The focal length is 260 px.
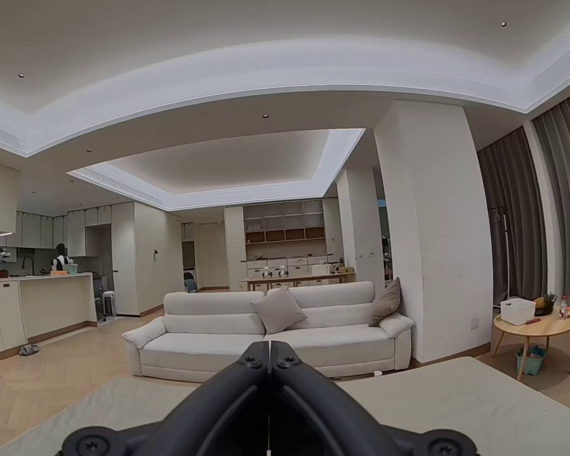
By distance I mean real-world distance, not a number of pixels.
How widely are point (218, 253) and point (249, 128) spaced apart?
4.206 meters

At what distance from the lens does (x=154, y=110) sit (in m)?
1.837

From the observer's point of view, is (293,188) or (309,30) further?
(293,188)

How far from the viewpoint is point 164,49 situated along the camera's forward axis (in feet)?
5.160

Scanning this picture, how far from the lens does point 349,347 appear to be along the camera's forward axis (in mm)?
1920

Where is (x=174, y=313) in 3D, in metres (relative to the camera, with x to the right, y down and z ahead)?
(-1.221, 0.953, 2.588)

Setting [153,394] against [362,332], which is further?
[362,332]

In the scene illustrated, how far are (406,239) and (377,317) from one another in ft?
2.470

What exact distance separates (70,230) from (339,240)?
20.471 ft

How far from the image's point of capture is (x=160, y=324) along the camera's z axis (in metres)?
2.496

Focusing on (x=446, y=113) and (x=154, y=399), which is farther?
(x=446, y=113)

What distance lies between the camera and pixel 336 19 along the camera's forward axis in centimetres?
151.1

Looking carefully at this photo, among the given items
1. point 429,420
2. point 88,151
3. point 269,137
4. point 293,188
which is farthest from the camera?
point 293,188

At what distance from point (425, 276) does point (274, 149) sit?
278.1 centimetres

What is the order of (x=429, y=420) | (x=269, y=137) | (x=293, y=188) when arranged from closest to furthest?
(x=429, y=420)
(x=269, y=137)
(x=293, y=188)

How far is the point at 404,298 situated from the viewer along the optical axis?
215.3 centimetres

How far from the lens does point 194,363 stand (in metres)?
1.936

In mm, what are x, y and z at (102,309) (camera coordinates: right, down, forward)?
(-3658, 1645, 4137)

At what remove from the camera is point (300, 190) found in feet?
18.364

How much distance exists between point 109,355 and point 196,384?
1.430 metres

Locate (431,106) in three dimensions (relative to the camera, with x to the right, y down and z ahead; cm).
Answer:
(136.8, -112.6, 197.0)

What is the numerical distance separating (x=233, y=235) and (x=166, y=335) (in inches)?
137.13

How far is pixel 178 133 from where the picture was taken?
7.491 feet
